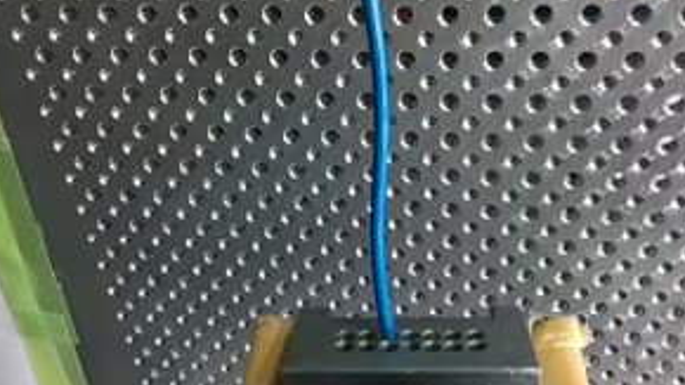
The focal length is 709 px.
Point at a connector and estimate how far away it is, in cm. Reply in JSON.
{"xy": [406, 374], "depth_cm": 11.1}
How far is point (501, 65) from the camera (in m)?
0.321
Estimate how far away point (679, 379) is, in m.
0.416
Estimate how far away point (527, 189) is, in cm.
35.5
